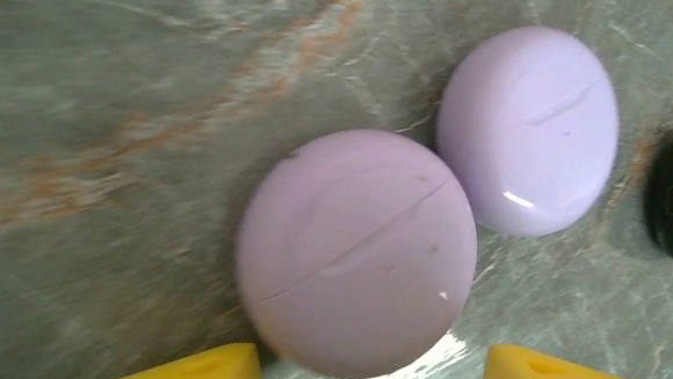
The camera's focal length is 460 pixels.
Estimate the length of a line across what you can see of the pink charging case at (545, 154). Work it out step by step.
Real size: about 4.7 cm
Edge pixels: (484, 44), (580, 216)
Size in pixels = sqrt((580 - 484)^2 + (216 - 44)^2) = 197 px
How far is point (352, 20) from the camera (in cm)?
9.9
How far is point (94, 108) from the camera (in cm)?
7.8
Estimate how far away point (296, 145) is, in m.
0.096
